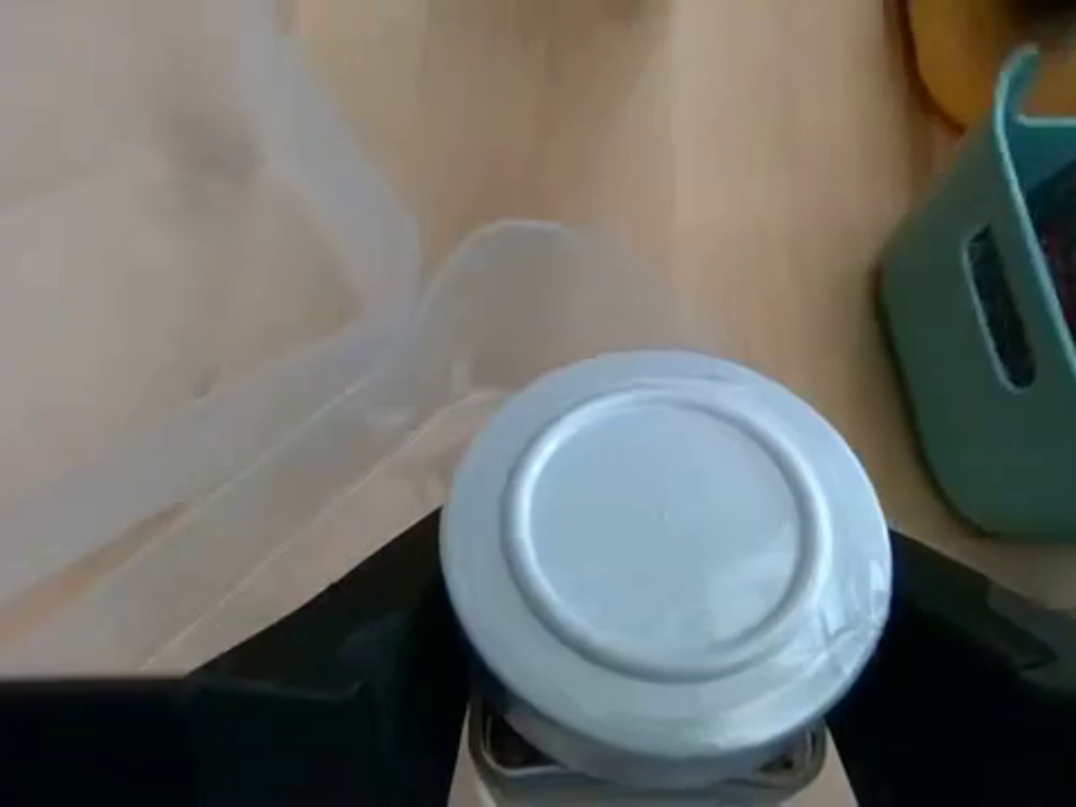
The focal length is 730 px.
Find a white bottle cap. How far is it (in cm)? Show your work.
Pixel: (666, 557)
Endpoints: (570, 367), (770, 758)
Span in pixels = √((770 − 570)² + (758 − 367)²) = 439 px
Actual span ≈ 4.4 cm
Depth = focal length × actual span / span in pixels = 730 × 4.4 / 439 = 7.3 cm
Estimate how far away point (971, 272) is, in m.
0.200
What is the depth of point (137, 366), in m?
0.206
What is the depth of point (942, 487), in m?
0.231
